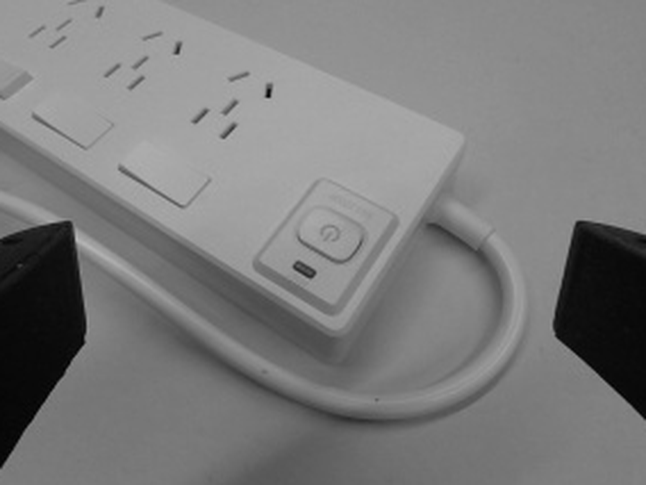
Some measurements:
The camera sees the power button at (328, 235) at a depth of 0.144 metres.
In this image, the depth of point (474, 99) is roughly 0.209 metres.
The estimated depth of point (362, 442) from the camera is 0.142 metres.
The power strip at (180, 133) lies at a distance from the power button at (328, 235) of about 0.065 metres.
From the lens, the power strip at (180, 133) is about 0.166 metres away.
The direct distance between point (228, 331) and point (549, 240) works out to 0.114 metres.
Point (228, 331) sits 0.157 metres from the camera.
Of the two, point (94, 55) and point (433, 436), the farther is point (94, 55).
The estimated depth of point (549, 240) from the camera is 0.176 metres.
